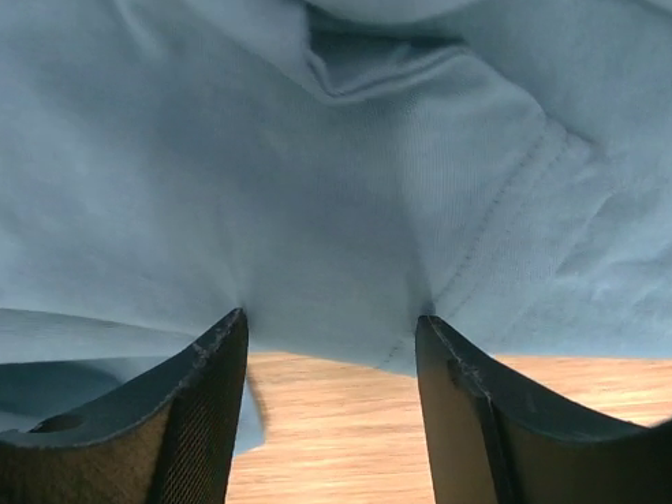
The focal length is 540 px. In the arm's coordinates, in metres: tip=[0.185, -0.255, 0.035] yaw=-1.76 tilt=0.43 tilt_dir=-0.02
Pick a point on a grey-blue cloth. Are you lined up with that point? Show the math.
Grey-blue cloth: pixel (338, 135)
Where the gripper would land: (339, 300)
Offset right in the picture: about 0.000 m
Offset up in the picture: about 0.050 m
Picture right, in the arm's axes = (cos(yaw), sin(yaw)) = (cos(-1.76), sin(-1.76)) = (-0.188, -0.982)
Picture up, in the arm's axes = (-sin(yaw), cos(yaw)) = (0.982, -0.188)
Move = offset right * picture right + offset up * picture up = 0.000 * (-0.188, -0.982) + 0.050 * (0.982, -0.188) = (0.049, -0.009) m
Goal = tip + move = (0.185, -0.255) + (0.049, -0.009) = (0.234, -0.264) m
Length of the move = sqrt(0.049^2 + (-0.009)^2) = 0.050 m
Lined up (within 0.02 m)? 0.050 >= 0.02, so no
